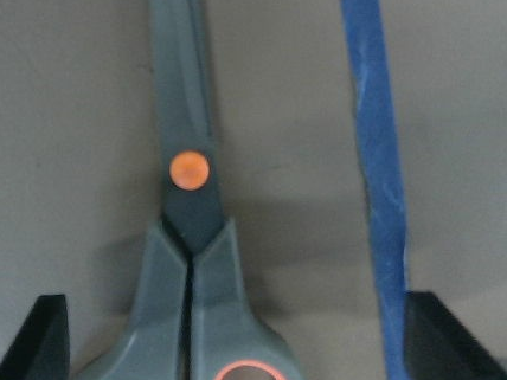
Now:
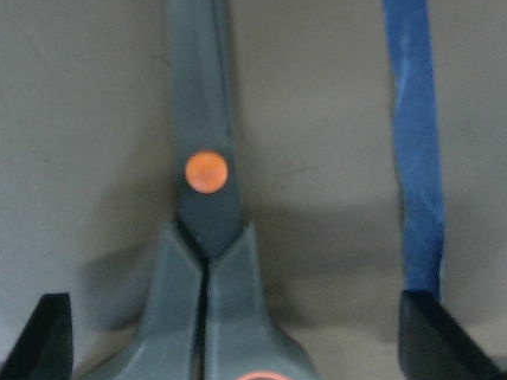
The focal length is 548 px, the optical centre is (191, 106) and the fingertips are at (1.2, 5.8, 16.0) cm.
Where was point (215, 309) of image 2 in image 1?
[200, 301]
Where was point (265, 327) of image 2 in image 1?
[247, 317]
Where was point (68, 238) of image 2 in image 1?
[59, 239]
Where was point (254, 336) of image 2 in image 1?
[236, 326]
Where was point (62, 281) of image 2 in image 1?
[54, 280]
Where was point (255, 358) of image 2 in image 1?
[238, 347]
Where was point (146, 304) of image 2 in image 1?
[135, 298]
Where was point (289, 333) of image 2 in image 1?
[269, 322]
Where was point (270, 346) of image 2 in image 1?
[252, 335]
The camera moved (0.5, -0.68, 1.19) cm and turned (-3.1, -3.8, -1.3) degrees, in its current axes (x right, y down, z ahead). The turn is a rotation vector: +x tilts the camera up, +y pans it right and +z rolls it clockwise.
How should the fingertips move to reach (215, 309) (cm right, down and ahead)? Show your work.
Match in image 1: (200, 301)
Lens distortion: small
Without the rotation = (200, 301) rotated by (3.1, 3.8, 1.3) degrees = (232, 269)
Parallax in y = 269 - 309 = -40 px
Pixels from centre = 269 - 106 = 163 px
Depth = (focal length * move down - pixels from centre * move ahead) / parallax = (548 * (-0.68) - 163 * 1.19) / (-40) = (-372.64 - 193.97) / (-40) = -566.61 / (-40) = 14.2 cm
Right of the camera = (x - centre x) * depth / focal length = (215 - 191) * 14.2 / 548 = 0.6 cm
Down from the camera = (y - centre y) * depth / focal length = (309 - 106) * 14.2 / 548 = 5.3 cm
Offset = (right, down, depth) - fingertips = (0.6, 5.3, 14.2) - (1.2, 5.8, 16.0) = (-0.6, -0.5, -1.8) cm
Between the fingers? yes
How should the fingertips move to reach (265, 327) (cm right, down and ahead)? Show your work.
Match in image 1: (247, 317)
Lens distortion: small
Without the rotation = (247, 317) rotated by (3.1, 3.8, 1.3) degrees = (278, 287)
Parallax in y = 287 - 327 = -40 px
Pixels from centre = 287 - 106 = 181 px
Depth = (focal length * move down - pixels from centre * move ahead) / parallax = (548 * (-0.68) - 181 * 1.19) / (-40) = (-372.64 - 215.39) / (-40) = -588.03 / (-40) = 14.7 cm
Right of the camera = (x - centre x) * depth / focal length = (265 - 191) * 14.7 / 548 = 2.0 cm
Down from the camera = (y - centre y) * depth / focal length = (327 - 106) * 14.7 / 548 = 5.9 cm
Offset = (right, down, depth) - fingertips = (2.0, 5.9, 14.7) - (1.2, 5.8, 16.0) = (0.8, 0.1, -1.3) cm
Between the fingers? yes
